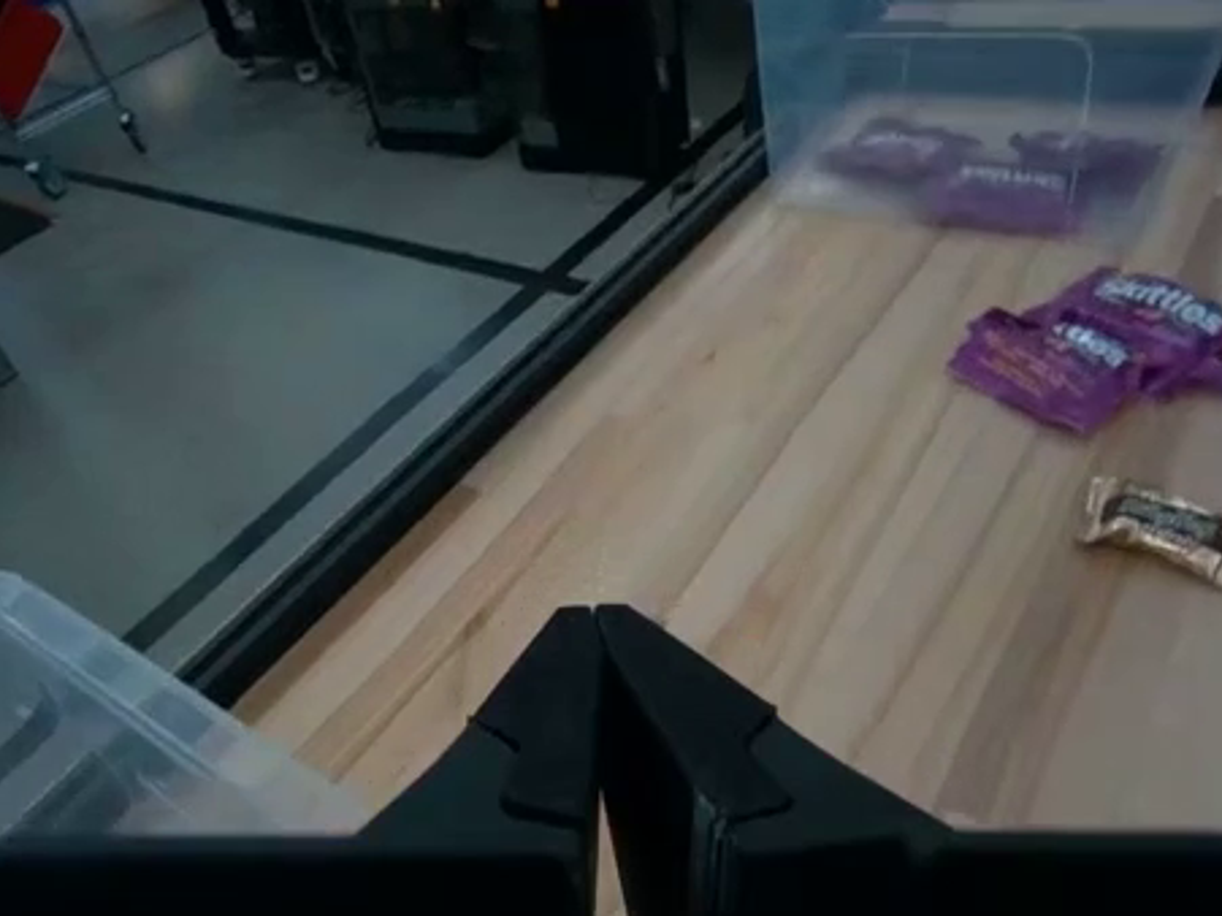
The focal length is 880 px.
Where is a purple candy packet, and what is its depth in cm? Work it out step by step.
Pixel: (1055, 369)
Opposite edges: (971, 326), (1124, 403)
Apparent span = √((1124 - 971)² + (403 - 326)²) = 171 px
Actual span ≈ 7.4 cm
Distance = focal length × actual span / apparent span = 880 × 7.4 / 171 = 38.1 cm
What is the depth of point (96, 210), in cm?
321.6
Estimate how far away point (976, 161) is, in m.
0.480
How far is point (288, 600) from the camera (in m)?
0.390
